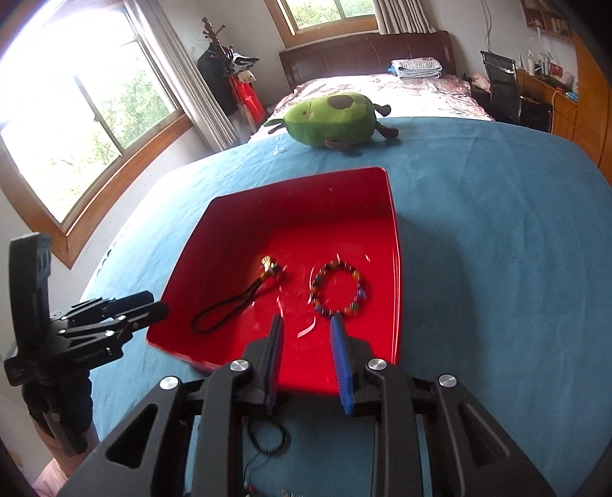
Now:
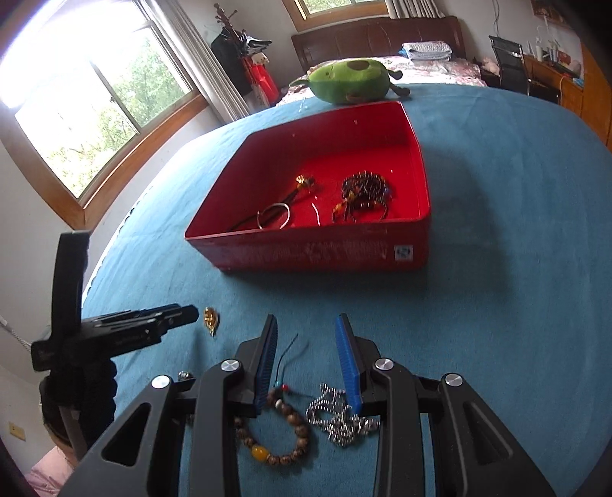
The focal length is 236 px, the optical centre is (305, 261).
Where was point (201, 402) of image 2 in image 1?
on the gripper
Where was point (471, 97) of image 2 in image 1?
[467, 138]
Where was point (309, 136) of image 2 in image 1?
[278, 205]
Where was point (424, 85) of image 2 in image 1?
[414, 121]
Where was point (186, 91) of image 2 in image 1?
[171, 110]
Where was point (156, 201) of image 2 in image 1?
[130, 249]
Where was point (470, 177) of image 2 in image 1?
[460, 269]
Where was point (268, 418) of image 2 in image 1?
out of view
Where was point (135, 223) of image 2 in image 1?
[110, 272]
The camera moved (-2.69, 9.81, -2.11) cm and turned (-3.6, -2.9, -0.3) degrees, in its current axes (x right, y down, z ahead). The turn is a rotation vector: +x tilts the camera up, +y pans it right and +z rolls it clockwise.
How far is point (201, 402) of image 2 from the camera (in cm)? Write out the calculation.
In image 1: it moves with the camera, so can't triangulate
Depth ≈ 5.7 cm
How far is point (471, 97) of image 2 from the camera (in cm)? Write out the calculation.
In image 1: (467, 138)
Lens distortion: too large to triangulate
Depth ≈ 31.5 cm
